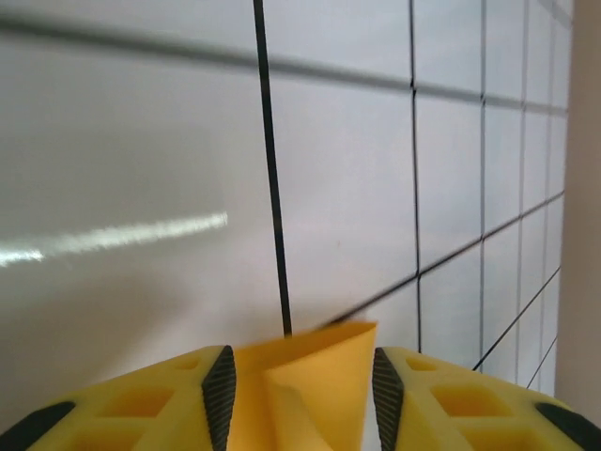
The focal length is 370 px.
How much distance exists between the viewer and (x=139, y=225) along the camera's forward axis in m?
0.096

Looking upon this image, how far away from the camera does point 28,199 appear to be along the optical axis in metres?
0.079

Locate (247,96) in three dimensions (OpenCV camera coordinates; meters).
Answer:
(-0.016, -0.042, 0.117)

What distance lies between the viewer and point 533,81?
34.6 cm

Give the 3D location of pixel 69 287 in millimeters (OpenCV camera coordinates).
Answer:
(-54, 14, 86)

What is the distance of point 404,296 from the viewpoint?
197mm

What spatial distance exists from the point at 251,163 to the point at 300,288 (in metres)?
0.051

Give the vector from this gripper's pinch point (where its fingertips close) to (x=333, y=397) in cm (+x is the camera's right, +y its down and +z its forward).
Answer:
(1.2, 3.1, 4.9)

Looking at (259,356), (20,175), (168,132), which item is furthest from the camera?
(259,356)

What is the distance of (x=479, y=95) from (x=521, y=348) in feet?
0.891

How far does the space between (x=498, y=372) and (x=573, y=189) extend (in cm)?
34.3

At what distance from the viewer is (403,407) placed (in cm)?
6.8

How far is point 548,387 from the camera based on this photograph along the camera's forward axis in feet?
1.643

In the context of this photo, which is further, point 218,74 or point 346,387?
point 346,387

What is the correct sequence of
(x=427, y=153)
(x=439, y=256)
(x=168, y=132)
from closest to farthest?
(x=168, y=132)
(x=427, y=153)
(x=439, y=256)

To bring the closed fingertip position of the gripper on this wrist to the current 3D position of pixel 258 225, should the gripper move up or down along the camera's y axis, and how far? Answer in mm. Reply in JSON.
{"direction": "up", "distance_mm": 35}

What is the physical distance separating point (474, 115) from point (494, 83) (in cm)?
4.6

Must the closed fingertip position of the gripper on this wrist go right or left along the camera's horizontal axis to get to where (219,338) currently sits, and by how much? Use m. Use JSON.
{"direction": "left", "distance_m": 0.026}

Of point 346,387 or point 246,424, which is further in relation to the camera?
point 346,387

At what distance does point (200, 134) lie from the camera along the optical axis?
10.7 cm

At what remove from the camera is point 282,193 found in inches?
5.15

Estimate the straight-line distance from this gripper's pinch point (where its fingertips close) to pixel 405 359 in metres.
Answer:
0.026

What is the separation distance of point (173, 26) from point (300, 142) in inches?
2.18

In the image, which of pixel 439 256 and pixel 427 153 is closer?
pixel 427 153

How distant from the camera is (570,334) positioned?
1.869 feet

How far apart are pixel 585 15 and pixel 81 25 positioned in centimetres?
65.1

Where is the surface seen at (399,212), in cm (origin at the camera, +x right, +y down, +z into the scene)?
(5.1, -0.8, 18.8)
